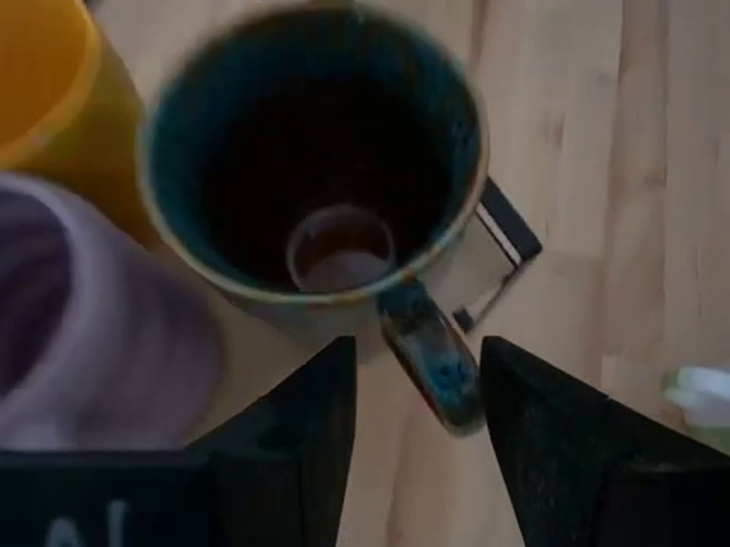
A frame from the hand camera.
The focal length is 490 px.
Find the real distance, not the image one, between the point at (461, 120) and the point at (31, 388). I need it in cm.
13.7 cm
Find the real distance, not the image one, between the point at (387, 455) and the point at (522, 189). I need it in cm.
24.6 cm
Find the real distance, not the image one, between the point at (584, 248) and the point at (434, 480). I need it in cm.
22.2 cm
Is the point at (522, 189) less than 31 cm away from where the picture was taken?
no
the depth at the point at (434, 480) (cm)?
34.7 cm
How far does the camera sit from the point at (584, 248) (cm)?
40.1 cm
